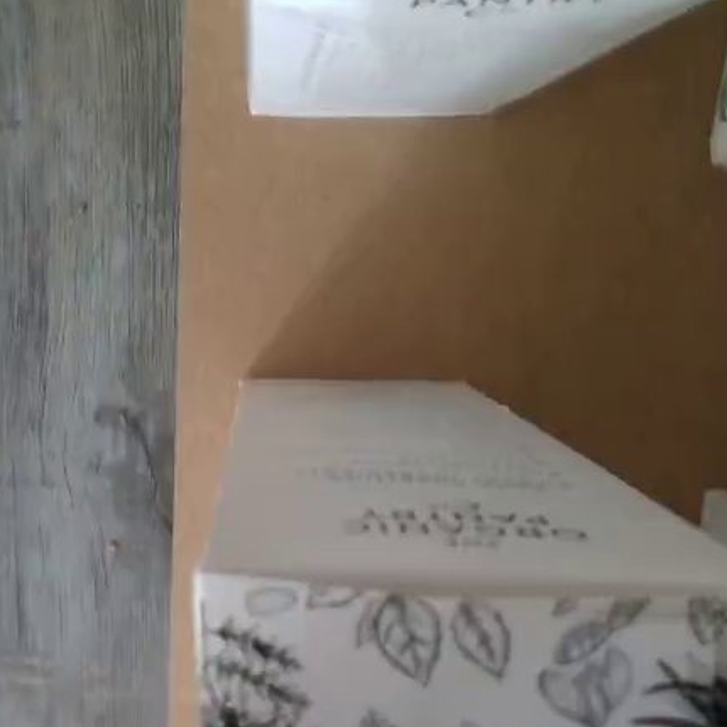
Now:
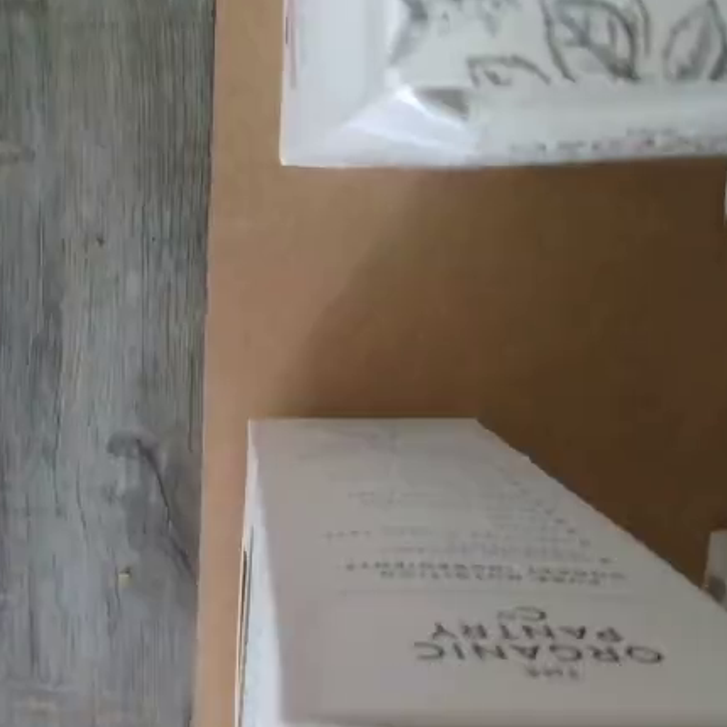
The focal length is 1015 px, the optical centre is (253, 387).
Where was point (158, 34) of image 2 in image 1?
[140, 0]
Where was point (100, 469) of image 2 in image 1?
[87, 438]
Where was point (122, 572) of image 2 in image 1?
[109, 544]
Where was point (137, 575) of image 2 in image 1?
[125, 547]
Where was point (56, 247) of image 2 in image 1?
[41, 214]
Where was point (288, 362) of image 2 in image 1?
[262, 316]
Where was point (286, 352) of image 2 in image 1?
[260, 306]
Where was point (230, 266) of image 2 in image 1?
[203, 218]
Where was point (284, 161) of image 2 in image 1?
[254, 109]
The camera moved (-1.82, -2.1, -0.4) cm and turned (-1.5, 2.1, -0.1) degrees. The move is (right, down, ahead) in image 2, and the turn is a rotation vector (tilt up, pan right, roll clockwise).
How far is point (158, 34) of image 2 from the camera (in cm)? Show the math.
In image 1: (140, 0)
Lens distortion: small
Corrected for the turn = (140, 0) rotated by (1.5, -2.1, 0.1) degrees = (101, -33)
Shift in y = -33 - 34 = -67 px
Pixels from centre = -33 - 387 = -420 px
Depth = (focal length × move down - pixels from centre × move ahead) / shift = (1015 × (-2.1) - (-420) × (-0.4)) / (-67) = (-2131.5 - 168) / (-67) = -2299.5 / (-67) = 34.3 cm
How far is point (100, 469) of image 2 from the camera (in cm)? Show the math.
In image 1: (87, 438)
Lens distortion: small
Corrected for the turn = (87, 438) rotated by (1.5, -2.1, 0.1) degrees = (49, 411)
Shift in y = 411 - 469 = -58 px
Pixels from centre = 411 - 387 = 24 px
Depth = (focal length × move down - pixels from centre × move ahead) / shift = (1015 × (-2.1) - 24 × (-0.4)) / (-58) = (-2131.5 - (-9.6)) / (-58) = -2121.9 / (-58) = 36.6 cm
